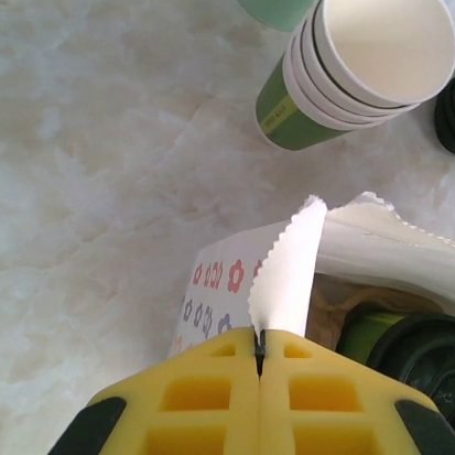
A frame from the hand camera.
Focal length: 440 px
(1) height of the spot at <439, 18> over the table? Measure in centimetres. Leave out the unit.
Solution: 15.4
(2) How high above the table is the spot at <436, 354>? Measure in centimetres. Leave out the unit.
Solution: 12.7
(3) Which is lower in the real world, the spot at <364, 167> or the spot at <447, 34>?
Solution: spot at <364, 167>
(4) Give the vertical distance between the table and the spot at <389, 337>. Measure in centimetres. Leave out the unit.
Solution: 11.0
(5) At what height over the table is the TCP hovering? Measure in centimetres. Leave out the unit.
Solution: 24.8
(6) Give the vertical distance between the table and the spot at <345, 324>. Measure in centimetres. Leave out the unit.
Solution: 4.1
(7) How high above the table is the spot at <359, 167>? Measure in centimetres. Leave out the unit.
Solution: 0.0
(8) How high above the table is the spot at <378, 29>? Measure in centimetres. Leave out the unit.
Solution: 12.1
